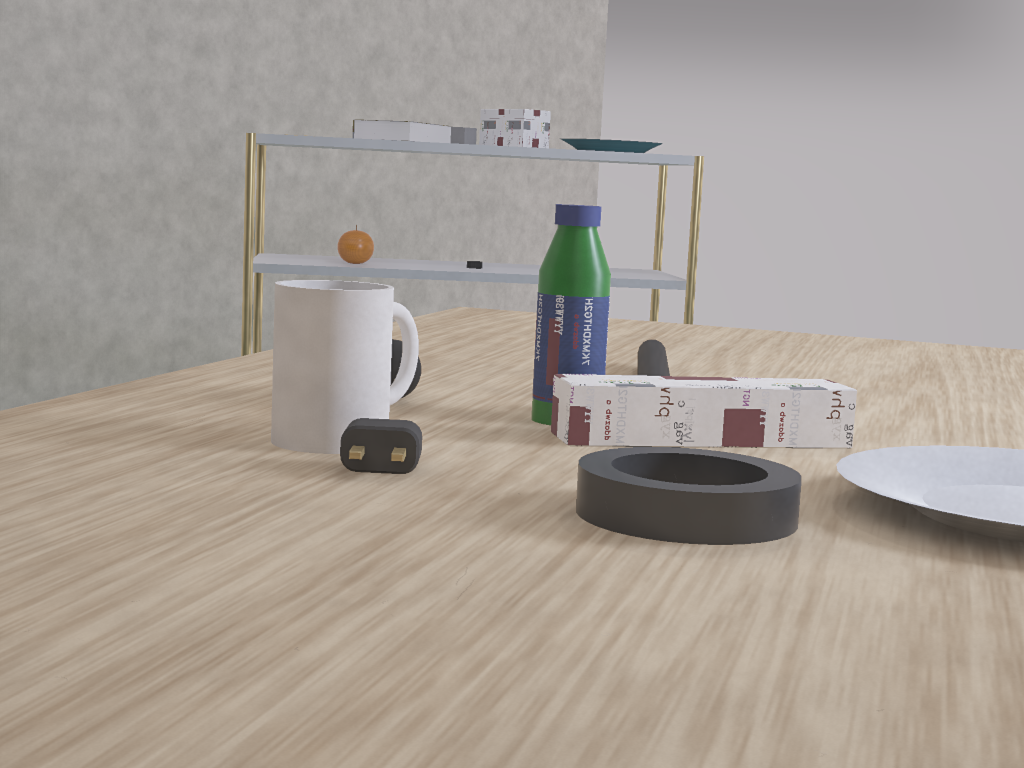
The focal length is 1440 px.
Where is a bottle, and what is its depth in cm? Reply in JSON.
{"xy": [570, 305], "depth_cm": 92.6}
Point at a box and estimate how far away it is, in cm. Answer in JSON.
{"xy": [702, 412], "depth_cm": 88.4}
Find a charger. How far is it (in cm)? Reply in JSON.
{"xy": [381, 446], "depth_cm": 76.3}
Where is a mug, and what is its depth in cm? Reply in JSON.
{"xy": [335, 360], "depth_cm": 80.4}
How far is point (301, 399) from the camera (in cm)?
80.9
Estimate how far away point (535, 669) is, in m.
0.473
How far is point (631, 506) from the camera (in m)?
0.656
